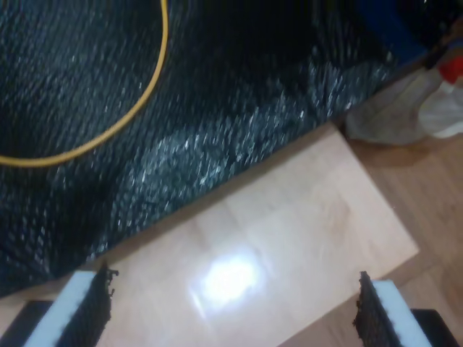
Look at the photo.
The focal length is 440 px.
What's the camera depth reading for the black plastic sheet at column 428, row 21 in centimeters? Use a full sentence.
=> By my estimate, the black plastic sheet at column 428, row 21 is 57.1 centimeters from the camera.
